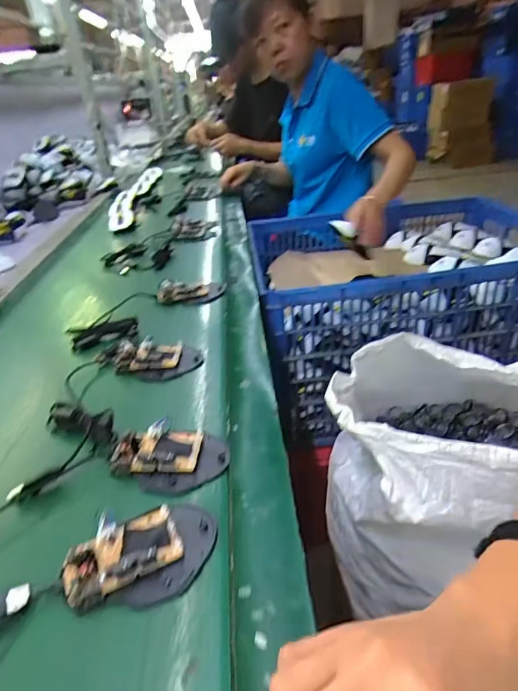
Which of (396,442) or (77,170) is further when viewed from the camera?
(77,170)

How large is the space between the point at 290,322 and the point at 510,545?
0.634 m

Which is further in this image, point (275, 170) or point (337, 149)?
point (275, 170)

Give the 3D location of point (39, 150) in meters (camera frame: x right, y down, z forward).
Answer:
(-0.728, -0.646, 1.465)

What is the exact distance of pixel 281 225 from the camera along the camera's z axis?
3.882ft

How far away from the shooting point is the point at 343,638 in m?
0.224

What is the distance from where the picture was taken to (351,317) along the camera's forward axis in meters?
0.859

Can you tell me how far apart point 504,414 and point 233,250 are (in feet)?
1.811

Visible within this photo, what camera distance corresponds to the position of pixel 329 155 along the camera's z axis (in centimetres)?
122.6

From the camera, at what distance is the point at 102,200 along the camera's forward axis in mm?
1521

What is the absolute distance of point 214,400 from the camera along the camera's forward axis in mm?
469

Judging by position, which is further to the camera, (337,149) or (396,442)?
(337,149)

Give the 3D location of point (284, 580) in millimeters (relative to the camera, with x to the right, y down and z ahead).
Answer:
(17, 157, 294)

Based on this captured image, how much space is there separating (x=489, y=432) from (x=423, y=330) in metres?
0.278

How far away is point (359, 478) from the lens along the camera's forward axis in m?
0.522

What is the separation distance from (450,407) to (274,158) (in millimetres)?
1421

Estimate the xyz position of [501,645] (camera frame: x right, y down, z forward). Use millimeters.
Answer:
(127, 158, 232)

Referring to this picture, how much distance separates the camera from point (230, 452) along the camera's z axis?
0.405 m

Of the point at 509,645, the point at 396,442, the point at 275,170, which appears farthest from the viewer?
the point at 275,170

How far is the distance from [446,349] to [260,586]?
1.394 ft

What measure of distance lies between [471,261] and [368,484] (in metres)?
0.664

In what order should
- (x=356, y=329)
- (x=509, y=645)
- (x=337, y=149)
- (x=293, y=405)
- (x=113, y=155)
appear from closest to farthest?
(x=509, y=645)
(x=356, y=329)
(x=293, y=405)
(x=337, y=149)
(x=113, y=155)

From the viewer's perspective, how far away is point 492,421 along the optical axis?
667 millimetres
